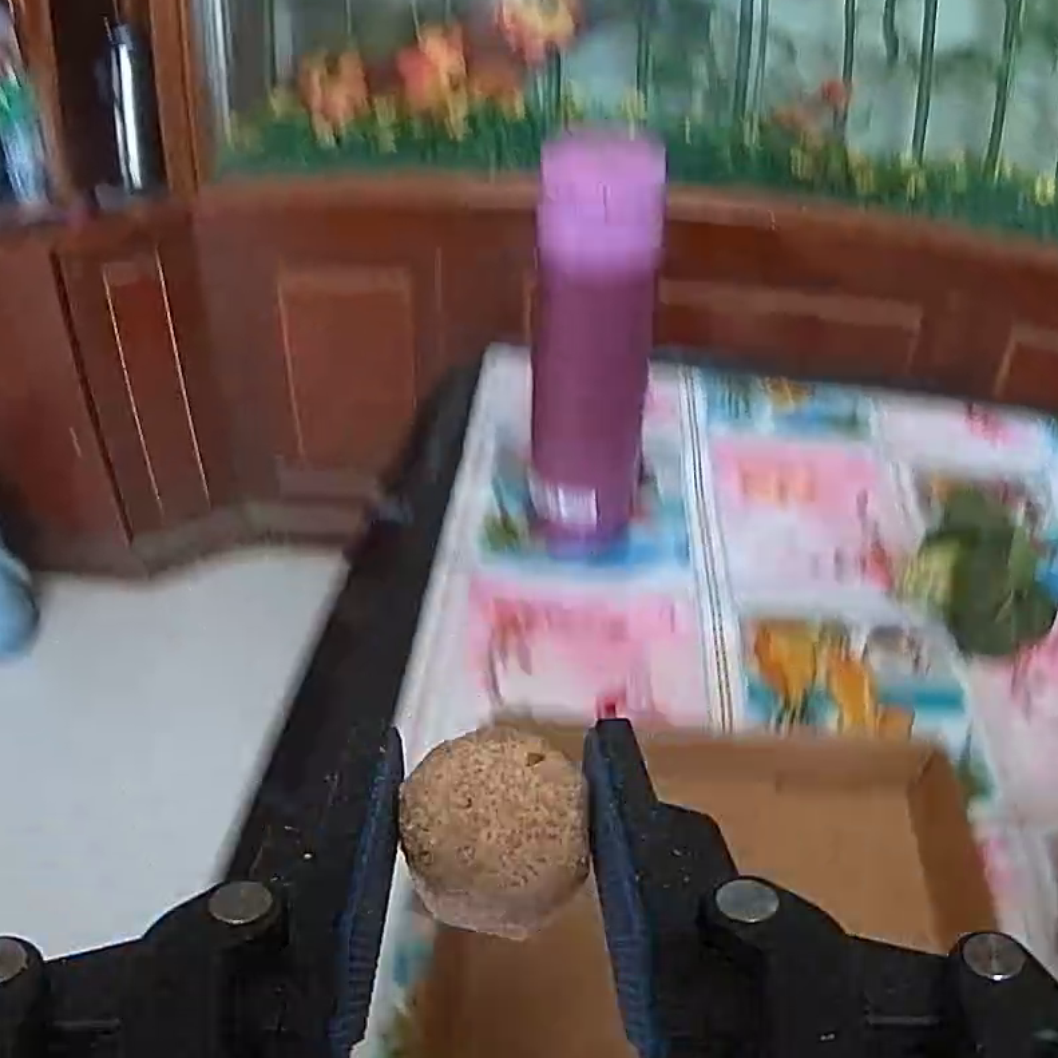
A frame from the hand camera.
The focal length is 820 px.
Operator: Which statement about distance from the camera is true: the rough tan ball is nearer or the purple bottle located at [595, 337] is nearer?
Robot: the rough tan ball is nearer
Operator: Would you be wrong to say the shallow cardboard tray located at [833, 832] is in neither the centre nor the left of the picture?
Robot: no
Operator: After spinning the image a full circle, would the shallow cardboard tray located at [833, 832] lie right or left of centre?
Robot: right
